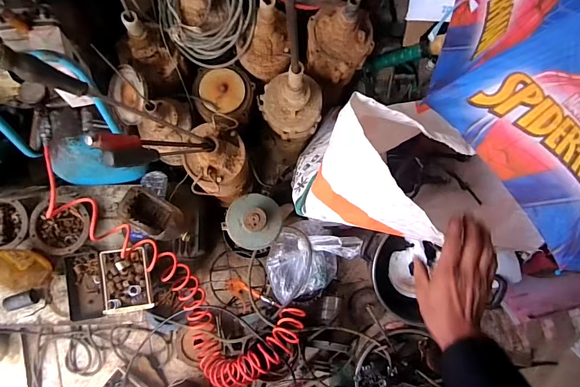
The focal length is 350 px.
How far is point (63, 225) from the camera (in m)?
0.92
